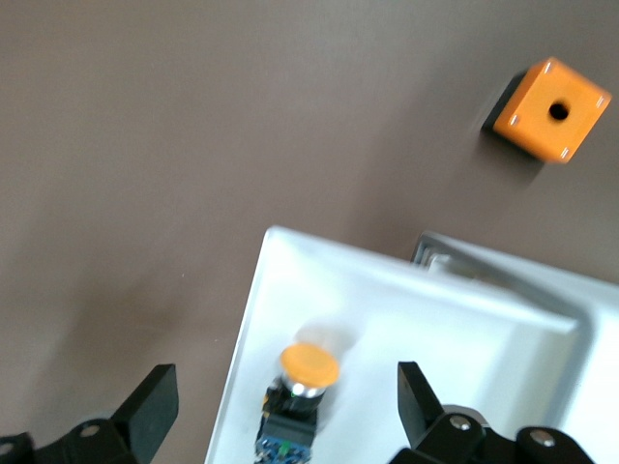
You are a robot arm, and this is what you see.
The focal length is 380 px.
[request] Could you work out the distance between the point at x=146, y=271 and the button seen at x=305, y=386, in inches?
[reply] Around 12.2 in.
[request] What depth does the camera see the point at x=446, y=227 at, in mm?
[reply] It's roughly 455 mm from the lens.
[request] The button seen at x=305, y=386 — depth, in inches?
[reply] About 9.1 in from the camera.
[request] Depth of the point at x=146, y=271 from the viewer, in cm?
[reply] I'd say 46.3 cm.
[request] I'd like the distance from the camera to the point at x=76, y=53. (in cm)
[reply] 41.9 cm.
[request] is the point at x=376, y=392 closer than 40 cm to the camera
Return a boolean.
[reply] true
